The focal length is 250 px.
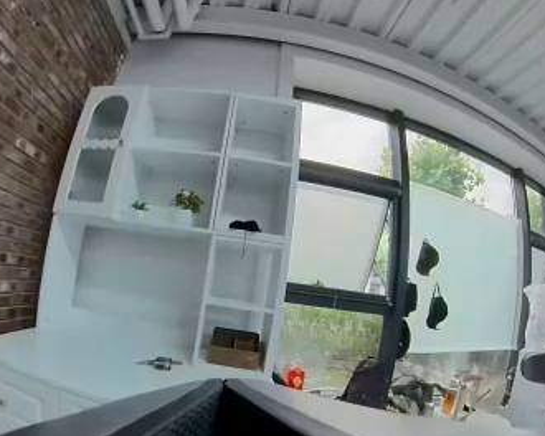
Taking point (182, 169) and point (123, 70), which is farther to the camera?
point (123, 70)

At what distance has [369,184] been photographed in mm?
1769

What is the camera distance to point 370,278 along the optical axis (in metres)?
1.729

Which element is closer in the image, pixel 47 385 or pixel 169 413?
pixel 169 413

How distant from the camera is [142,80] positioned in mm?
1373

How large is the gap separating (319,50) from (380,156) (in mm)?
884

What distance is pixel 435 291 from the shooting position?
175.2 centimetres

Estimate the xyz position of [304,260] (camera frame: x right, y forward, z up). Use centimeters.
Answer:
(21.7, 166.2, -27.5)

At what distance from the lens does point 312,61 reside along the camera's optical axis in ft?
5.447

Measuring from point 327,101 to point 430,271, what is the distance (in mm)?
1489

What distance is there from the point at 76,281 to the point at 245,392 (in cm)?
138.8

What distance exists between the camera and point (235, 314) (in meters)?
1.128

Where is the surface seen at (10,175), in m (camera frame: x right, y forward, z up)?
(-0.970, 0.639, 0.210)

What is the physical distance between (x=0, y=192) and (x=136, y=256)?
68.1cm

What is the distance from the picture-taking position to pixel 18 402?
1.097ft

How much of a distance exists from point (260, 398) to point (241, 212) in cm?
112.0

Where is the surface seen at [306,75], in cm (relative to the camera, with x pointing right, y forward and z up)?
(27.3, 178.2, 104.3)

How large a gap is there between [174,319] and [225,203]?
62.1 centimetres

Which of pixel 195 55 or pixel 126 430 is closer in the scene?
pixel 126 430

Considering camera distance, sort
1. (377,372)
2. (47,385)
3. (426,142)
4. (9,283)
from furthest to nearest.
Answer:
(426,142) > (377,372) > (9,283) > (47,385)

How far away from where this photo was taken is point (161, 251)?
1.142m

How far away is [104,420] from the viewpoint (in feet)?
0.164

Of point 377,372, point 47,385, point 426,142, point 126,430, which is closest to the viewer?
point 126,430
